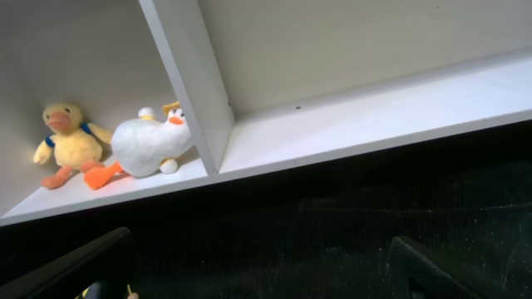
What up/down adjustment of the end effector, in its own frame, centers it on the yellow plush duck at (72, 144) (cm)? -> It's 11.1 centimetres down in the gripper's frame.
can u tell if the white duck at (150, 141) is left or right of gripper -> Left!
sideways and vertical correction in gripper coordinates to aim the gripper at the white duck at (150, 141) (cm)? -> The gripper should go 14.5 centimetres left and 7.4 centimetres down.
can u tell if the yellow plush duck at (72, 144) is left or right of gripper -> Left!
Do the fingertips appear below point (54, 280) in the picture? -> No.
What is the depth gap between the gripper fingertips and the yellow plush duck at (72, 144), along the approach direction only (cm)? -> Around 29.1 centimetres to go.
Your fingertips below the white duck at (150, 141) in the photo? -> Yes.
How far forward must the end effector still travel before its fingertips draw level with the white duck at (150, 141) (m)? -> 0.226 metres ahead.
